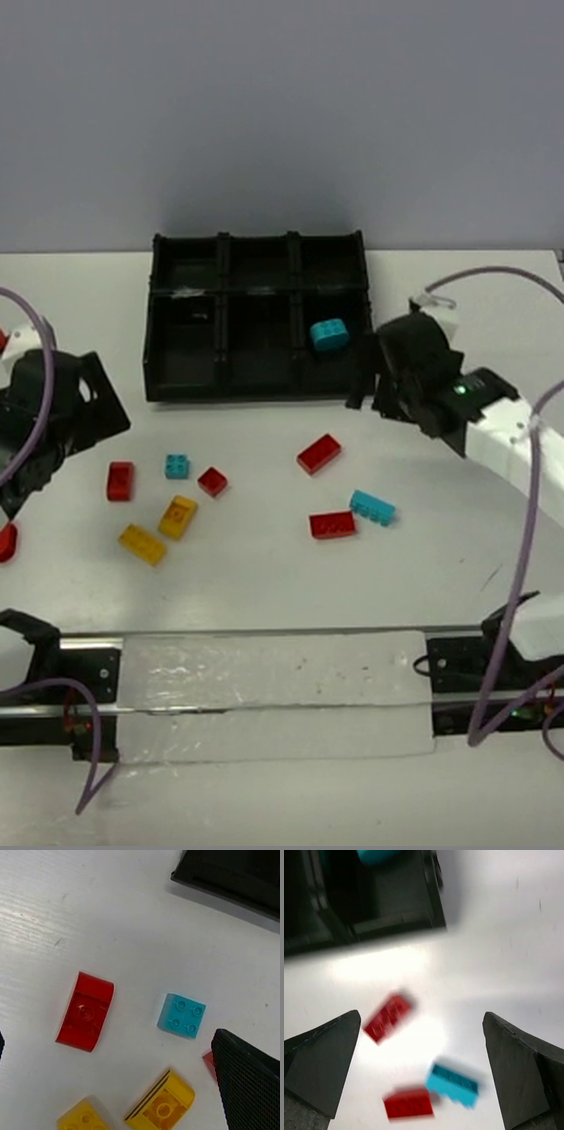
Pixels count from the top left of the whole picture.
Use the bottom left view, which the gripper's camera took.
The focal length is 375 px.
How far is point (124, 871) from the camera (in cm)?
32.7
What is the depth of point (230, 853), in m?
0.344
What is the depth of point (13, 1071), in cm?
31.3
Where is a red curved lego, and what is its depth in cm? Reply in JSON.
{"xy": [85, 1011], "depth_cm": 30.4}
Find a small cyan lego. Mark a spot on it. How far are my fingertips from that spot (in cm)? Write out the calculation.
Where the fingertips would meet: at (105, 1034), depth ~ 14.9 cm
Small cyan lego: at (182, 1015), depth ~ 32.1 cm
Forward = object depth - fingertip depth = 32.1 - 14.9 = 17.2 cm
Right of the fingertips ~ 5.9 cm
Down from the fingertips ~ 0.4 cm
Total distance = sqrt(forward**2 + right**2 + down**2) = sqrt(17.2**2 + 5.9**2 + 0.4**2) = 18.2 cm
